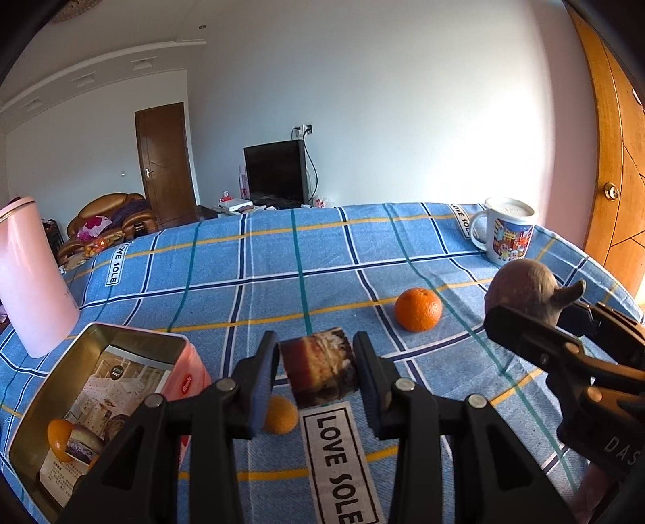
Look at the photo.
Q1. How far into the scene is pixel (419, 137), counting from the camera?
A1. 99.1 centimeters

Q2. Order pixel (418, 206) and pixel (297, 305) by distance to the camera: which is closest?
A2. Pixel (297, 305)

Q3. Of pixel (276, 65) and pixel (434, 130), which is a longer way from the camera?
A3. Pixel (276, 65)

Q4. Compute the depth of pixel (298, 196) in camera coordinates.
A4. 158.7 centimeters

Q5. What's the camera depth reading for pixel (218, 131)?
A5. 250.8 centimeters

Q6. distance pixel (419, 137) and pixel (434, 130)
A6. 9.1 centimeters

